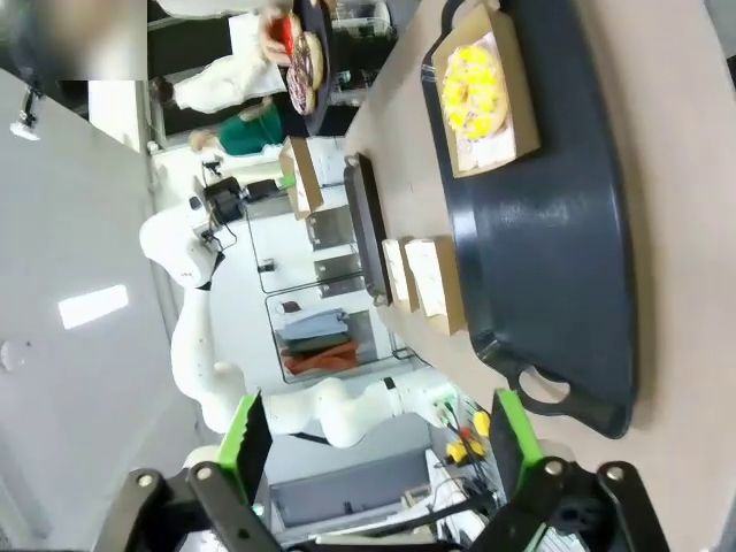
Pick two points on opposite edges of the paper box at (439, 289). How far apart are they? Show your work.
Real size ≈ 14.9 cm
Opposite edges: (427, 239), (451, 334)
Apparent size = sqrt((451 - 427)^2 + (334 - 239)^2) = 98 px
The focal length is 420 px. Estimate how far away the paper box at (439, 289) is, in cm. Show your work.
Depth = focal length * real size / apparent size = 420 * 14.9 / 98 = 63.9 cm
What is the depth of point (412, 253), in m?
0.695
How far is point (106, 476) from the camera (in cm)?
210.3
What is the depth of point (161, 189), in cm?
399.5
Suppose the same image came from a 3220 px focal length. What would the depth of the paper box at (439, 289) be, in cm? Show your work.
Depth = focal length * real size / apparent size = 3220 * 14.9 / 98 = 489.6 cm
